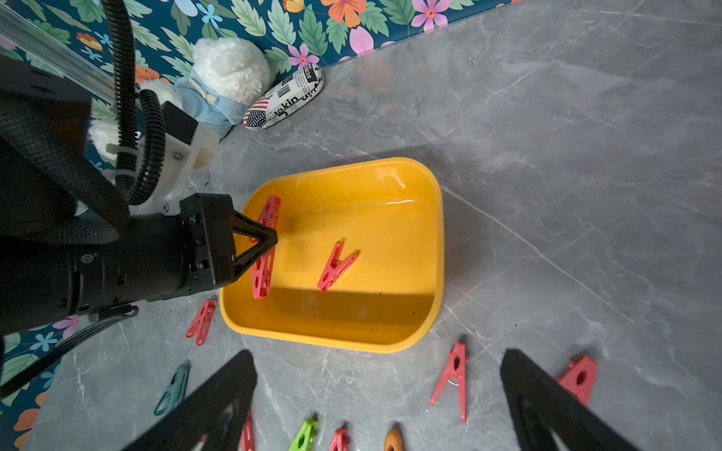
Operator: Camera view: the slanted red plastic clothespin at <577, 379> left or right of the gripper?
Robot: right
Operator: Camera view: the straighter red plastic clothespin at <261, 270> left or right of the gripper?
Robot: left
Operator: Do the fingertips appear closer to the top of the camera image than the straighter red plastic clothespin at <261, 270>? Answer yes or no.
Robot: no
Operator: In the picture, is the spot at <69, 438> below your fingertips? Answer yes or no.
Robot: yes
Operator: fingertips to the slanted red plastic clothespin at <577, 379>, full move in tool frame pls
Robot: right by 15.5 centimeters, down by 9.8 centimeters, forward by 5.9 centimeters
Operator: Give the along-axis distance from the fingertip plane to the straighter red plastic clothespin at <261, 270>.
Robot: 14.7 centimeters
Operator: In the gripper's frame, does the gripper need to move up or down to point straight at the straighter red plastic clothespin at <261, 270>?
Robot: down
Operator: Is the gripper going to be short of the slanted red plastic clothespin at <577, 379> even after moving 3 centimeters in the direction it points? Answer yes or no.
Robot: yes
